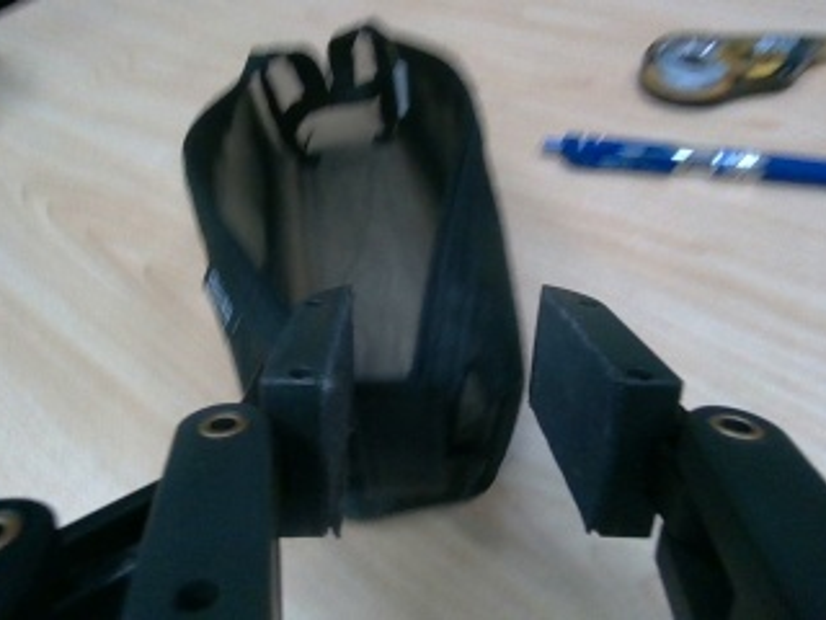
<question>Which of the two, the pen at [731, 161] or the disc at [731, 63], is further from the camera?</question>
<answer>Probably the disc.</answer>
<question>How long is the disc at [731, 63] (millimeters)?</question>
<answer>I'd put the disc at [731, 63] at 81 mm.</answer>
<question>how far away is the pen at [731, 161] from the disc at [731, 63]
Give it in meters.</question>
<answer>It's about 0.073 m.</answer>
